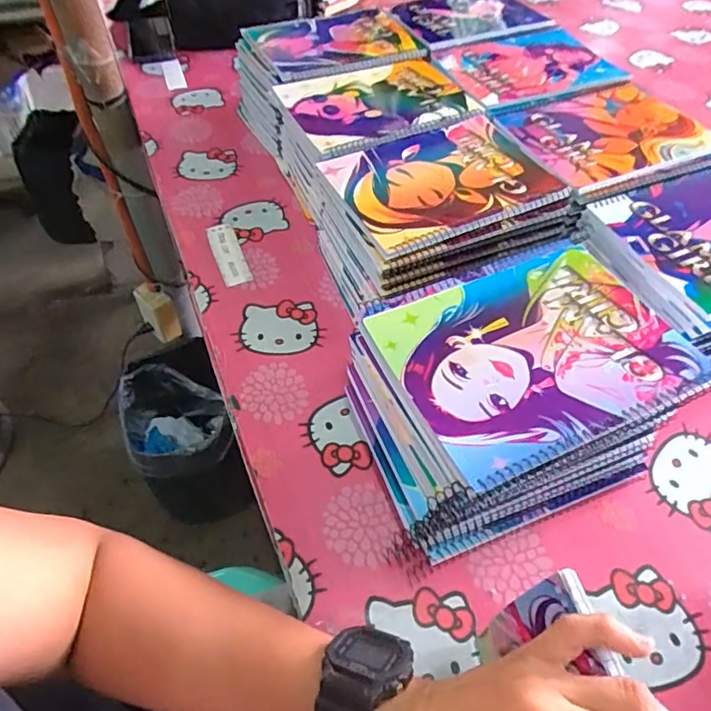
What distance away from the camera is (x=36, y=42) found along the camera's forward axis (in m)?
1.42

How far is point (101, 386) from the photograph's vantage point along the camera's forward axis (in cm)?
146.7

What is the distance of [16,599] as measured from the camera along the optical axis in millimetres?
256

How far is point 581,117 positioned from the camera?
0.59 metres

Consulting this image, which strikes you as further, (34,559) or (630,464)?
(630,464)

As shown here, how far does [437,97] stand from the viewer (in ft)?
1.99

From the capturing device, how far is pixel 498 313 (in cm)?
39.2

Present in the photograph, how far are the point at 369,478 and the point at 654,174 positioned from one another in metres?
0.40

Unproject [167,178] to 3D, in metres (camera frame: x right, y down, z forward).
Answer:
(-0.256, -0.241, 0.731)

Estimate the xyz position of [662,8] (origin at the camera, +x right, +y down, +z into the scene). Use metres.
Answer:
(0.622, -0.703, 1.088)

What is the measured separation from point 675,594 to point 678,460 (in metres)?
0.12

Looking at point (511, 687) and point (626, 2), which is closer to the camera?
point (511, 687)

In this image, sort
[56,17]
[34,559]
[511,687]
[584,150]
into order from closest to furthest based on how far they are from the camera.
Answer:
1. [511,687]
2. [34,559]
3. [584,150]
4. [56,17]

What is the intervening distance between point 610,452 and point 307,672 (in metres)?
0.27

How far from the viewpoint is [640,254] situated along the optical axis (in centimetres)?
45.0

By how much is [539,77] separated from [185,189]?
0.46 m

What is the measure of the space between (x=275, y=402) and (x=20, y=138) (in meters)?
1.91

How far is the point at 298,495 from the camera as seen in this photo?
443 mm

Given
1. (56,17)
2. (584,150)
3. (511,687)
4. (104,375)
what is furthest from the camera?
(104,375)

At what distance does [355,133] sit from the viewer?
1.875ft

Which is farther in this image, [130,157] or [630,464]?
[130,157]

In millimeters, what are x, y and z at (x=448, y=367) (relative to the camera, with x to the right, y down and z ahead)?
(63, 8, 366)

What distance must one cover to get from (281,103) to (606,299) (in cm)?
43.6
